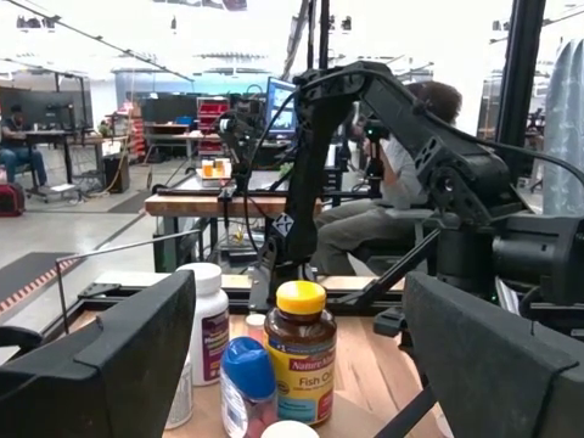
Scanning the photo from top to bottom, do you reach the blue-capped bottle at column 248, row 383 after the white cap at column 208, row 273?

yes

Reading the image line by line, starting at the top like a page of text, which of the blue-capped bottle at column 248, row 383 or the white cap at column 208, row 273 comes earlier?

the white cap

